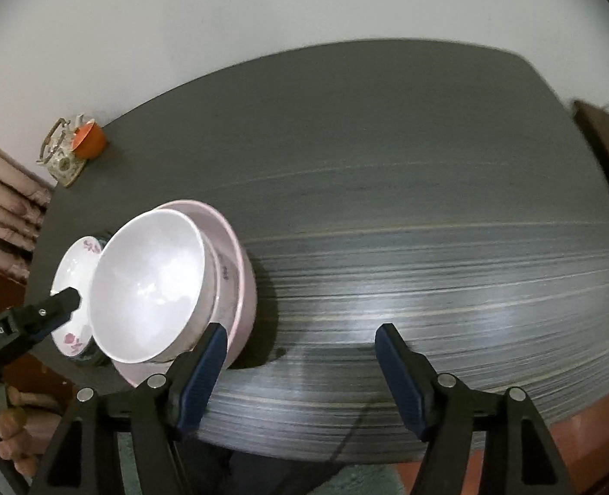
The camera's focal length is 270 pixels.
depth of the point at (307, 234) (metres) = 0.258
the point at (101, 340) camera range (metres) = 0.148
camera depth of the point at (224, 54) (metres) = 0.381
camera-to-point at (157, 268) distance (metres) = 0.206
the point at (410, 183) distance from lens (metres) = 0.252
